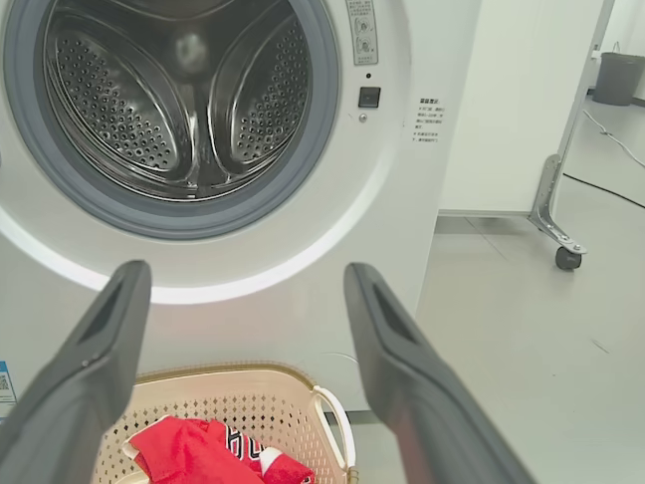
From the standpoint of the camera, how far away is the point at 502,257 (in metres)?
1.203

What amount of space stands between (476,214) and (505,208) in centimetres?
7.0

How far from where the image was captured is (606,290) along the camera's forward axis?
112.7 centimetres

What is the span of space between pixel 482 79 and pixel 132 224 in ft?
2.818

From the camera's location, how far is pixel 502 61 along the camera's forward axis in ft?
3.478

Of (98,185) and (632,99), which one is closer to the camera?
(98,185)

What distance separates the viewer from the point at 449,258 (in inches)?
45.55

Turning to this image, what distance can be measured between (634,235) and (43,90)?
1460mm

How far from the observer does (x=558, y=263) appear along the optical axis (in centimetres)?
118.5

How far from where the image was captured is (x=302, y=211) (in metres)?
0.512

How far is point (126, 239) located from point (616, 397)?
79.9cm

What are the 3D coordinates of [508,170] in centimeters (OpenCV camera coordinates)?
(43.3, -16.9, 120.3)

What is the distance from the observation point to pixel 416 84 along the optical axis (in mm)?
458

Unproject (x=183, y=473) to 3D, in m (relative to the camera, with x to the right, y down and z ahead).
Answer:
(-0.141, 0.237, 0.486)

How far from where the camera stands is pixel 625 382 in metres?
0.876

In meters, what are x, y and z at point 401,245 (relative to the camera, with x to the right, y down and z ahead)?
(0.085, 0.004, 0.550)

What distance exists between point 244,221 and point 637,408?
2.342 feet

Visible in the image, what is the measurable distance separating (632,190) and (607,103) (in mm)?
1495

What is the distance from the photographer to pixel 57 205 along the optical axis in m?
0.470

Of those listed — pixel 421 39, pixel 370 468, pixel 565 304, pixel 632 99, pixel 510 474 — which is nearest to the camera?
pixel 510 474

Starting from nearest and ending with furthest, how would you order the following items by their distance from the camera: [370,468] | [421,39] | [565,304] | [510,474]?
[510,474] < [421,39] < [370,468] < [565,304]

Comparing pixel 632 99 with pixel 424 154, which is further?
pixel 632 99

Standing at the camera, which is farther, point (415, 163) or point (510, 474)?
point (415, 163)
